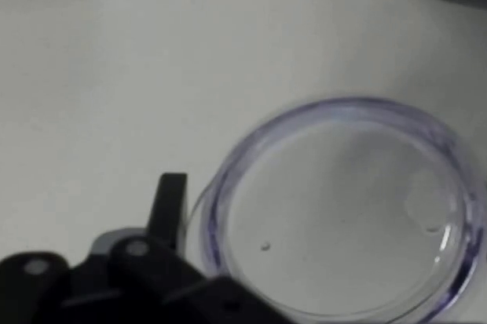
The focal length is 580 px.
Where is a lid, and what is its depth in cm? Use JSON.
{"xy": [342, 215], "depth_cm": 27.7}
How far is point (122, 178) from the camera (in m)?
0.26
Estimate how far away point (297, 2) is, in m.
0.24
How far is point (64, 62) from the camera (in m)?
0.24
